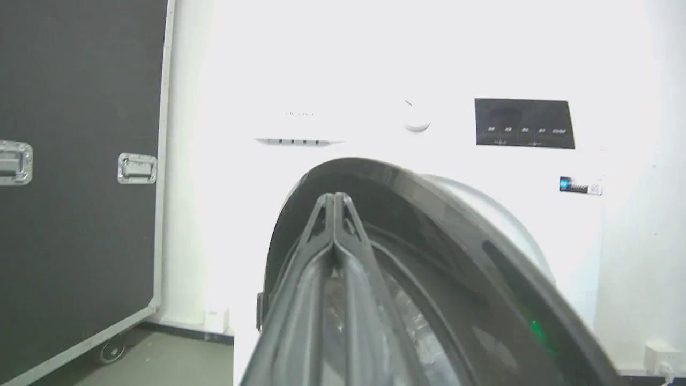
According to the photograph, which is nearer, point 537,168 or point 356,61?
point 537,168

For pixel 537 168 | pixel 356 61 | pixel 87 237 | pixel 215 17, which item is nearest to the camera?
pixel 537 168

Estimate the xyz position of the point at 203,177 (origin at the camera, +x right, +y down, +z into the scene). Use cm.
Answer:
(-53.8, -4.0, 103.8)

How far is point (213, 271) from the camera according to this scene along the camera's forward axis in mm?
1060

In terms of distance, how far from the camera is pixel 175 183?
1056 millimetres

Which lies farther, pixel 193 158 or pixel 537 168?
pixel 193 158

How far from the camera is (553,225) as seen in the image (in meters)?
0.40

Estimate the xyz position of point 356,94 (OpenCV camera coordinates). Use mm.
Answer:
(31, -166, 463)

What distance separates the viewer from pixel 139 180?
93.1 centimetres

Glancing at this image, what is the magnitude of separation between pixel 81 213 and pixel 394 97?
37.04 inches

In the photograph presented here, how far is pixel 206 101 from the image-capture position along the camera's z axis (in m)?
1.03

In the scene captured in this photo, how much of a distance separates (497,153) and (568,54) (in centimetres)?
21.0

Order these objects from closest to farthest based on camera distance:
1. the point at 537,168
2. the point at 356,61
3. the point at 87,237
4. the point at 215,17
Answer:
1. the point at 537,168
2. the point at 356,61
3. the point at 87,237
4. the point at 215,17

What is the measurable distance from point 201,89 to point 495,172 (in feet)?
3.55

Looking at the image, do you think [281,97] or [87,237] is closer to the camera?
[281,97]

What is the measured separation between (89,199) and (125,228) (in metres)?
0.16

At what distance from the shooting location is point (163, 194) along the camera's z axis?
1.05m

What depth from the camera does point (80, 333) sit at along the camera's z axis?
0.76 metres

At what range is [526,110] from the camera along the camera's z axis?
1.336 feet

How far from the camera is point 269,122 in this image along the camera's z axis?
1.582ft

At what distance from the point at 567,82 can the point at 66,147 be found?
1.17 metres

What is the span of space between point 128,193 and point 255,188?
0.72 metres

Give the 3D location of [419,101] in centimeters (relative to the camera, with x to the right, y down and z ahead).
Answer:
(13.8, -14.7, 44.1)
